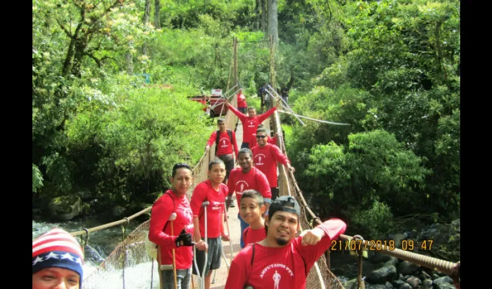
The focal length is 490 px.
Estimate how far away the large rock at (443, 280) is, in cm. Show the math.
Edge pixels: (432, 281), (453, 281)
True size ≈ 36.6 cm
Apparent size = 453 − 432 = 21 px
Distance = focal length × true size ÷ apparent size = 490 × 36.6 ÷ 21 = 854.0 cm
